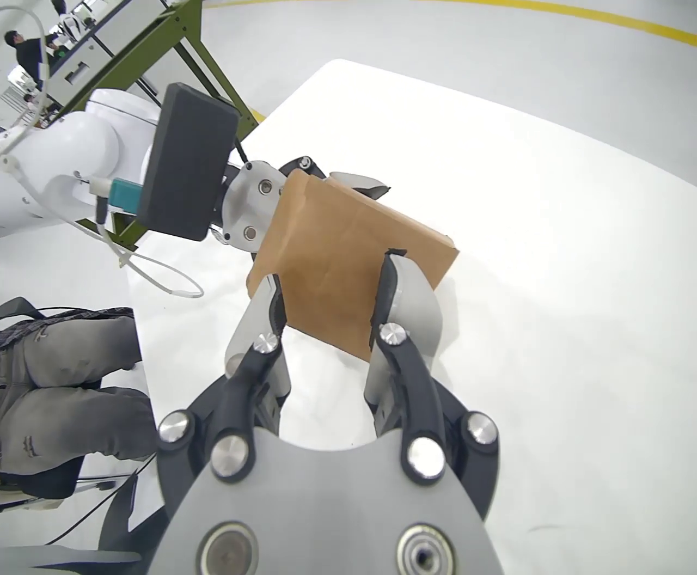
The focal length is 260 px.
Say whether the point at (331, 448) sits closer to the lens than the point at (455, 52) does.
yes
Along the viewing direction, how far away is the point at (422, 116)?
335 mm
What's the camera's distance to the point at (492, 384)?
205 mm
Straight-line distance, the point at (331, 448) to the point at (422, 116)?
404 mm
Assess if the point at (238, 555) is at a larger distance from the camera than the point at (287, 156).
no
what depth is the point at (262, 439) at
63 mm
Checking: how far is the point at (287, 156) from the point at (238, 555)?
465 mm
